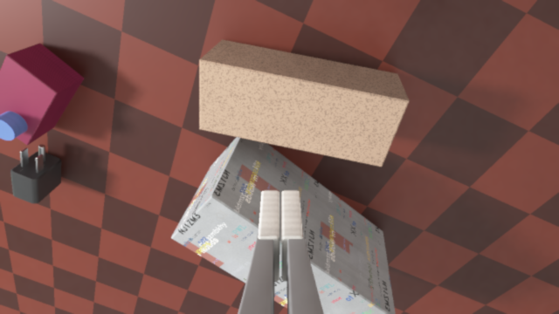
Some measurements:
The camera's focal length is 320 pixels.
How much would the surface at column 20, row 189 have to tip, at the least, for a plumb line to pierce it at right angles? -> 0°
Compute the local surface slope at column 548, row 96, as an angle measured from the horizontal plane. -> 0°
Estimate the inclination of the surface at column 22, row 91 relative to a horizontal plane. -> 0°
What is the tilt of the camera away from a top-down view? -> 35°
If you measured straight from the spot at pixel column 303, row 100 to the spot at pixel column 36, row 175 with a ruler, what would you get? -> 9.4 in
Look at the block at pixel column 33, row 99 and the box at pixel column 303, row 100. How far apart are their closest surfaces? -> 4.1 in
